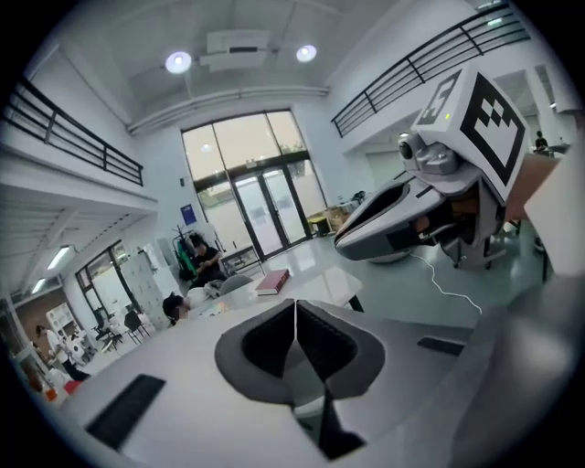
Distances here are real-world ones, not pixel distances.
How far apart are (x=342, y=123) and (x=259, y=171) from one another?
10.416 ft

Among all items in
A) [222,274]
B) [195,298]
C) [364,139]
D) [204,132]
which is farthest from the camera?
[364,139]

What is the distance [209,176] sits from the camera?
3139 millimetres

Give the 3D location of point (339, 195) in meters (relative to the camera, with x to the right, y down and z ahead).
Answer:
(1.412, -1.154, 4.193)

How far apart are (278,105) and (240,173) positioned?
2.582 metres

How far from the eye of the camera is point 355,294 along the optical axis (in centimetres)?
55.2

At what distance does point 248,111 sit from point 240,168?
6.316ft

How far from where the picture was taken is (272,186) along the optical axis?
3.874 m

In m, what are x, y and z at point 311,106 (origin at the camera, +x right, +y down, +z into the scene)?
(0.545, -4.221, 3.696)

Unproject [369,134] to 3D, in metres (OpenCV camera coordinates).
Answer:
(2.132, -2.767, 3.188)

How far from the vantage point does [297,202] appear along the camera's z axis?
161.77 inches

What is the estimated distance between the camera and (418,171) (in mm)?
100

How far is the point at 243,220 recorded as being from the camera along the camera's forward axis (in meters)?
3.604

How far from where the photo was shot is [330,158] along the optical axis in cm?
402.9

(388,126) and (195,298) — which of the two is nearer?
(195,298)

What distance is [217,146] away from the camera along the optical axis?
3143 mm

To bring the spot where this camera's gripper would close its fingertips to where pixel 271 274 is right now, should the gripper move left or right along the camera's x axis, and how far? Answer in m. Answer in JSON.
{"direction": "left", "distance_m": 0.171}

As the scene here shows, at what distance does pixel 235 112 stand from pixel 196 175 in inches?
86.84

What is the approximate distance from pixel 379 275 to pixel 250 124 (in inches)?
190.99

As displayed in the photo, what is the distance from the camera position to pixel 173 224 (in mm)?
2647

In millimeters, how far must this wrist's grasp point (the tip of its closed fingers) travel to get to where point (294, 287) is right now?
727

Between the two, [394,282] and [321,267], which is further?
[321,267]

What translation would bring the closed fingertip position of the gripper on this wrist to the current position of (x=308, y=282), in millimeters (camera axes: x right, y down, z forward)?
(71, 249, 668)

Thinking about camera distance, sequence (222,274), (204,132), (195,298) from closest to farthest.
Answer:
1. (195,298)
2. (222,274)
3. (204,132)

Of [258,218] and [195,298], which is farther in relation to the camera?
[258,218]

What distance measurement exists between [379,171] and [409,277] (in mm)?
4988

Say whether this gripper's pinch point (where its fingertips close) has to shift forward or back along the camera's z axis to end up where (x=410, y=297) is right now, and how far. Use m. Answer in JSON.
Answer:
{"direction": "forward", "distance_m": 0.921}
